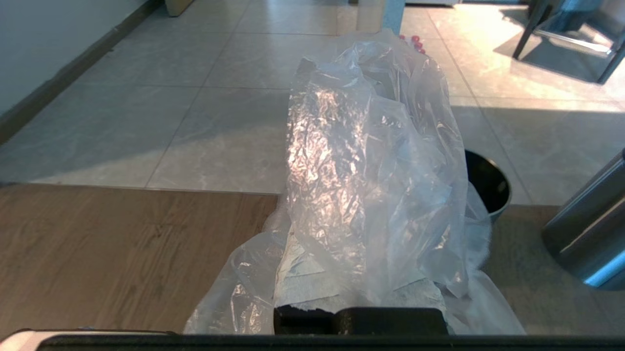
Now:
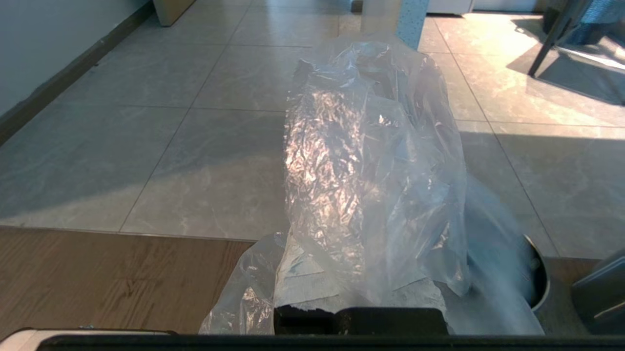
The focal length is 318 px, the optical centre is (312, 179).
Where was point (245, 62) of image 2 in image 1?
[250, 48]
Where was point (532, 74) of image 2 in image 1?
[516, 57]
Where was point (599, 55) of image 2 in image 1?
[579, 40]
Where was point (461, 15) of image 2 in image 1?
[451, 6]
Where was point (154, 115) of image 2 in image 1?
[169, 93]
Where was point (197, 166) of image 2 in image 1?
[211, 135]
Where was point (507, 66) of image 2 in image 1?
[493, 50]
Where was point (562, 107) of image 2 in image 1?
[542, 84]
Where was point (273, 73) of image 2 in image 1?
[276, 57]
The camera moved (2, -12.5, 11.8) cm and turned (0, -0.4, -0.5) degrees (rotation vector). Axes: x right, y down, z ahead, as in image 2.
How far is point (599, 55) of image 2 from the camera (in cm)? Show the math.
In image 1: (579, 40)
Lens distortion: too large to triangulate
Depth ≈ 169.4 cm
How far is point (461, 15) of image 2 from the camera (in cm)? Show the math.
In image 1: (451, 6)
Lens distortion: small
Corrected for the turn = (451, 6) rotated by (0, 0.4, 0.5) degrees = (455, 7)
Parallax in y = 7 − 15 = -8 px, too small to triangulate
Depth ≈ 206.8 cm
